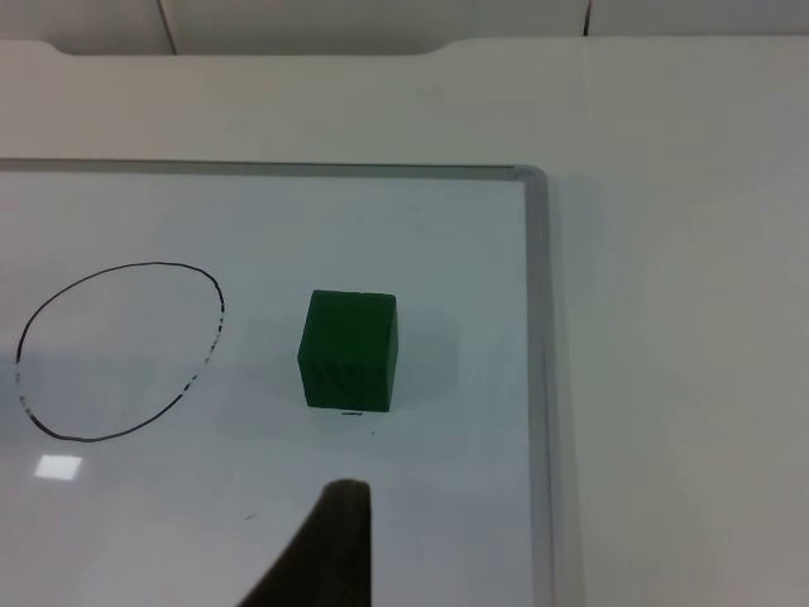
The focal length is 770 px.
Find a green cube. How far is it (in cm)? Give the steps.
Location: (349, 349)
Endpoints: (344, 409), (350, 292)
Apparent size = √((350 − 344)² + (409 − 292)²) = 117 px
Real size ≈ 6.8 cm
Distance from the camera = focal length × real size ÷ apparent size = 770 × 6.8 ÷ 117 = 44.8 cm
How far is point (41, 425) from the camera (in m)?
0.454
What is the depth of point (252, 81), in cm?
68.5
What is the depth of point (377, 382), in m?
0.422
